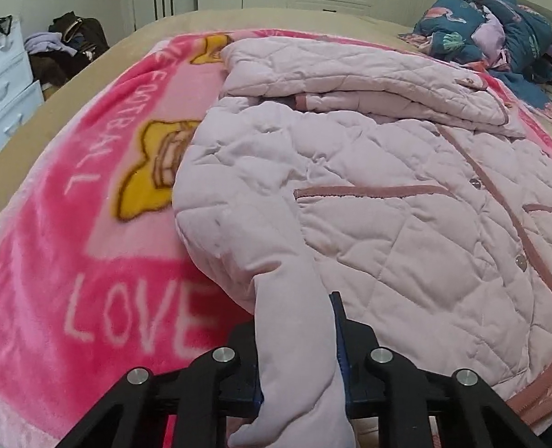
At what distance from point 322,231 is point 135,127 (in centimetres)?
28.1

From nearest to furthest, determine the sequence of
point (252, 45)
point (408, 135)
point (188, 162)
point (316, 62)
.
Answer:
point (188, 162), point (408, 135), point (316, 62), point (252, 45)

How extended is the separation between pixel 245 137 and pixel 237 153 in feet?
0.088

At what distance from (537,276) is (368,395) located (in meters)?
0.220

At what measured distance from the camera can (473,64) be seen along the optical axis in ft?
2.314

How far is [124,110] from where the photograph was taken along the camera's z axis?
35.1 cm

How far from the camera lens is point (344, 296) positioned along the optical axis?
151 mm

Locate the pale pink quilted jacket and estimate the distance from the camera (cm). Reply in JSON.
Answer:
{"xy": [392, 198], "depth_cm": 20.0}

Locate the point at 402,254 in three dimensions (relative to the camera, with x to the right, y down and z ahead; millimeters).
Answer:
(80, 19, 165)

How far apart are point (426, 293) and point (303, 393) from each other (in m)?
0.116

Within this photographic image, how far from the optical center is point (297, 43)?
1.209 feet

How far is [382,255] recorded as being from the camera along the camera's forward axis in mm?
166

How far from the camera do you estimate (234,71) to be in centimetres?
32.6

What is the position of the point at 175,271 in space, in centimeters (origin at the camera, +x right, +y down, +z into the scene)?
(-7.0, 3.2, 18.5)

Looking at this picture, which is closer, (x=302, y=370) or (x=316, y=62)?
(x=302, y=370)

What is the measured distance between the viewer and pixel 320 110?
0.312m

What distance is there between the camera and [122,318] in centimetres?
16.0

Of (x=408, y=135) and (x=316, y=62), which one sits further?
(x=316, y=62)
